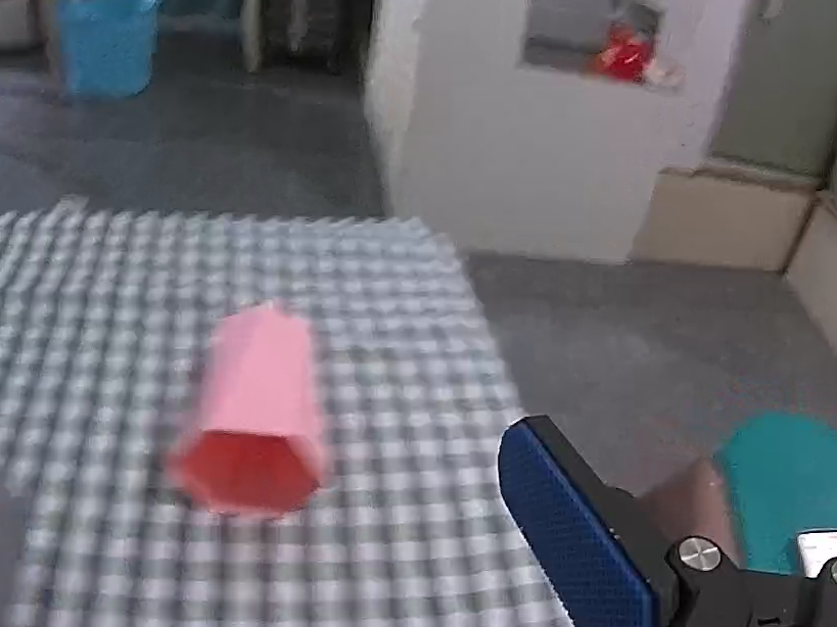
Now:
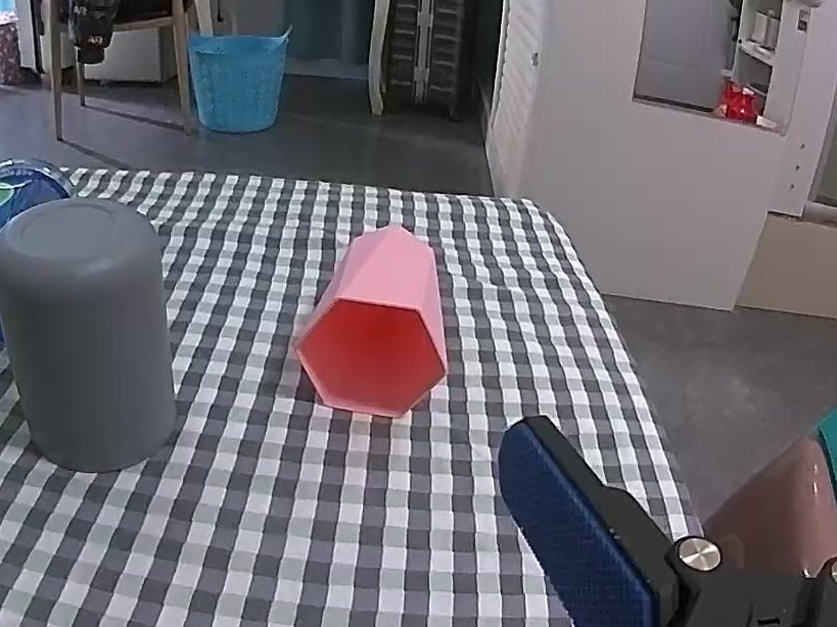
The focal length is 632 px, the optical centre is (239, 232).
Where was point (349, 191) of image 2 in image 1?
[220, 228]
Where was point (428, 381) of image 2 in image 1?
[308, 490]
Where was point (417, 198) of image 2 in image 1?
[291, 233]
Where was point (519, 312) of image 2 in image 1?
[403, 375]
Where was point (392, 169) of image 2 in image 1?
[270, 125]
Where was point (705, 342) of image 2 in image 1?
[598, 300]
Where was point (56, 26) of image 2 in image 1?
out of view
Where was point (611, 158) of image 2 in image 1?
[497, 124]
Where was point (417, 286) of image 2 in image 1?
[292, 396]
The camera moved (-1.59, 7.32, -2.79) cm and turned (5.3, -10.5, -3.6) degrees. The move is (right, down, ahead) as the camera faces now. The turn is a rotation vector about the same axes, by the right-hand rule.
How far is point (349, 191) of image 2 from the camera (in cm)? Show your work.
Match in image 1: (220, 228)
Lens distortion: small
With the camera's turn undone = (220, 228) rotated by (-5.3, 10.5, 3.6) degrees = (335, 289)
Parallax in y = 289 - 191 = 98 px
Pixels from centre = 289 - 232 = 57 px
Depth = (focal length * move down - pixels from centre * move ahead) / parallax = (632 * 7.32 - 57 * (-2.79)) / 98 = (4626.24 - (-159.03)) / 98 = 4785.27 / 98 = 48.8 cm
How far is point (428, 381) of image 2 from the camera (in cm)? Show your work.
Match in image 1: (308, 490)
Lens distortion: too large to triangulate
Depth ~ 26.6 cm
